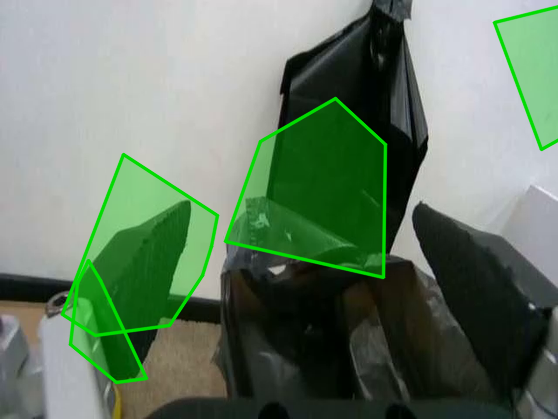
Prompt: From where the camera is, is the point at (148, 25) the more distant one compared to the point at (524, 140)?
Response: no

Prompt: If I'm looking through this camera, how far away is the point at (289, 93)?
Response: The distance from the camera to the point at (289, 93) comes out to 475 millimetres.

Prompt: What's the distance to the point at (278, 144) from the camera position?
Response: The point at (278, 144) sits 509 millimetres from the camera.

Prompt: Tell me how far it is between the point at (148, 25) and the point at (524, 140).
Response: A straight line from the point at (148, 25) to the point at (524, 140) would be 794 millimetres long.

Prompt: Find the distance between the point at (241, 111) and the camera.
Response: From where the picture was taken, the point at (241, 111) is about 507 millimetres away.

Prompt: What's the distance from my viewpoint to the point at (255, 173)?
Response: The picture puts the point at (255, 173) at a depth of 555 millimetres.

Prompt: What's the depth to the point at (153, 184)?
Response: The depth of the point at (153, 184) is 528 millimetres.

